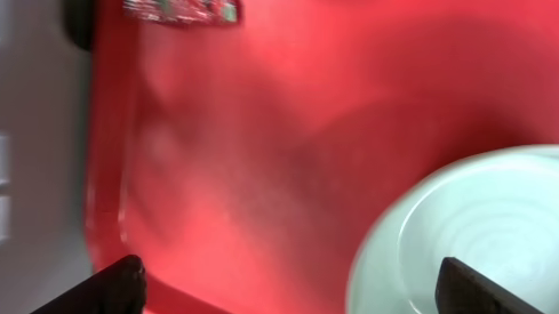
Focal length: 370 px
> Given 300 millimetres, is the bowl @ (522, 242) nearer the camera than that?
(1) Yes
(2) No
(1) Yes
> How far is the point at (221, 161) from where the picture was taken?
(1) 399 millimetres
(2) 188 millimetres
(2) 188 millimetres
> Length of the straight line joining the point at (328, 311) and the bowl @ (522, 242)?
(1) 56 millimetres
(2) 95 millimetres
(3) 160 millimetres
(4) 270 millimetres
(2) 95 millimetres
